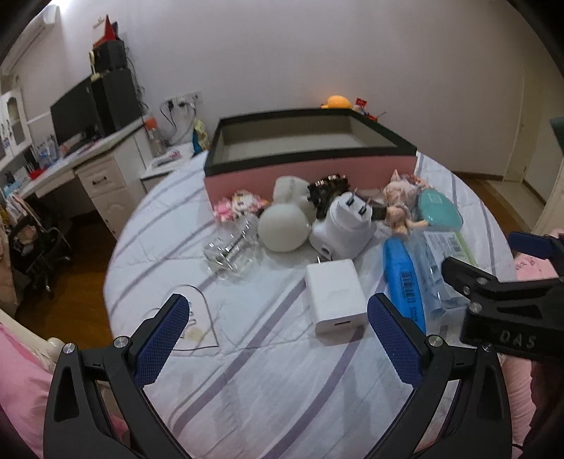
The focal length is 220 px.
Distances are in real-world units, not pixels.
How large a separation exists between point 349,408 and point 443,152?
2.150 meters

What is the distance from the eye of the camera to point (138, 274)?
18.4 centimetres

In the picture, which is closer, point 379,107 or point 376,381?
point 376,381

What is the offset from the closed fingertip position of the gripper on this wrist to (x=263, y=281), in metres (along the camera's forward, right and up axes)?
(0.043, -0.011, -0.005)

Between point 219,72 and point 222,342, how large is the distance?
1.371 metres

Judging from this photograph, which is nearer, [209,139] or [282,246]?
[282,246]

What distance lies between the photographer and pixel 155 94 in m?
1.011

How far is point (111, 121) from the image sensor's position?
79.8 centimetres

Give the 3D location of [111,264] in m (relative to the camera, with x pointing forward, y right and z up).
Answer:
(0.197, -0.193, -0.037)

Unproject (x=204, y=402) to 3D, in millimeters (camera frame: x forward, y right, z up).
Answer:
(103, -47, -110)

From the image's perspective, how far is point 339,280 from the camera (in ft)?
0.482

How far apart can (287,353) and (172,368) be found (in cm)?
8.3

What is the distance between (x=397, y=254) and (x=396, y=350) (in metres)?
0.110

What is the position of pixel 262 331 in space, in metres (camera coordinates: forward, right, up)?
(0.142, -0.010, -0.069)

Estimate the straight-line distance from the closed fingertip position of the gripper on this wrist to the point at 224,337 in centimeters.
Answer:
5.5

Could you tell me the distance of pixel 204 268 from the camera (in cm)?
18.7

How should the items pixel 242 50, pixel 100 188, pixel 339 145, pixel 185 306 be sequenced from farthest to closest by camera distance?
pixel 242 50 → pixel 100 188 → pixel 339 145 → pixel 185 306

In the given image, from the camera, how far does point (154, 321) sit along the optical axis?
78mm

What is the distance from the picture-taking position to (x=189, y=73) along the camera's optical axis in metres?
0.970

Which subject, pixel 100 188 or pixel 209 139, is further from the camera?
pixel 209 139

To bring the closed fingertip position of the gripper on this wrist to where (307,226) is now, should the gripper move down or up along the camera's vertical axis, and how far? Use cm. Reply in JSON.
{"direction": "up", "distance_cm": 4.0}

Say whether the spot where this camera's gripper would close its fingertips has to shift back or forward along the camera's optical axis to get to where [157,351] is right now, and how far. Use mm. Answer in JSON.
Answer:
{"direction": "back", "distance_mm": 60}

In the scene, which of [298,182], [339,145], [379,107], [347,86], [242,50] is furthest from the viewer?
[379,107]

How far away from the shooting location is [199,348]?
13.3 cm

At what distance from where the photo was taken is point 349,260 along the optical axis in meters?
0.158

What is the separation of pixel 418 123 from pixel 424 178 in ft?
5.026

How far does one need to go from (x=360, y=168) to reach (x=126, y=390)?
0.277 m
